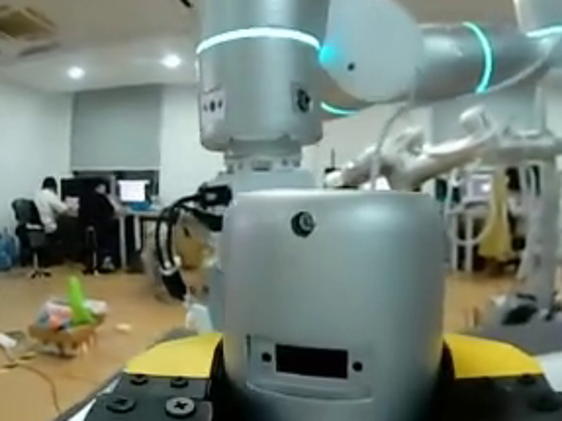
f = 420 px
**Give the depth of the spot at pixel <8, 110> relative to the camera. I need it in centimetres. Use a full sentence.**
The range from the camera to the spot at pixel <8, 110> is 437.7 cm.

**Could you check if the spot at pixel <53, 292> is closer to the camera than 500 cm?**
yes

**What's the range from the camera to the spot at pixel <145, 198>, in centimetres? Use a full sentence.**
The spot at pixel <145, 198> appears at a camera distance of 494.9 cm.

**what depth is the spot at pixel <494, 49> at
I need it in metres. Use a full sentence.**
The spot at pixel <494, 49> is at a depth of 0.446 m.

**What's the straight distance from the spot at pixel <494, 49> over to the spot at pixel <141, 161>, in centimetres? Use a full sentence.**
Measured in 3D, the distance from the spot at pixel <494, 49> to the spot at pixel <141, 161> is 498.9 cm.

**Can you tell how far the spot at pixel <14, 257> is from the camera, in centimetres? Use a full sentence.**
From the viewpoint of this photo, the spot at pixel <14, 257> is 444.3 cm away.

